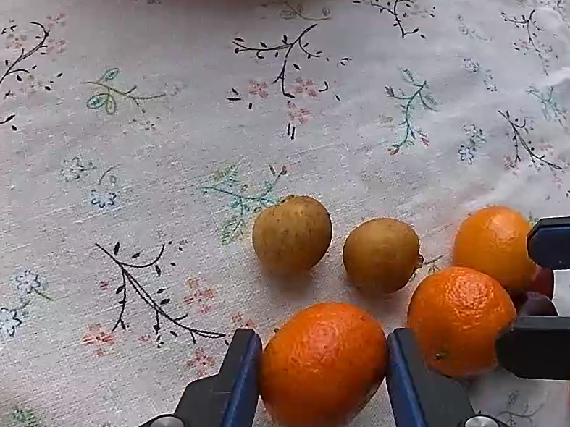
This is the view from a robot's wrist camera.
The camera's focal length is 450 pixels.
[request] Tell me how wide the brown fruit seen at x=292, y=234 is.
A: 0.3 centimetres
B: 2.7 centimetres
C: 1.2 centimetres
D: 0.6 centimetres
[reply] B
[request] Estimate how far from the lens the brown fruit seen at x=292, y=234 is.
A: 13.8 centimetres
B: 35.4 centimetres
C: 22.1 centimetres
D: 56.7 centimetres
[reply] A
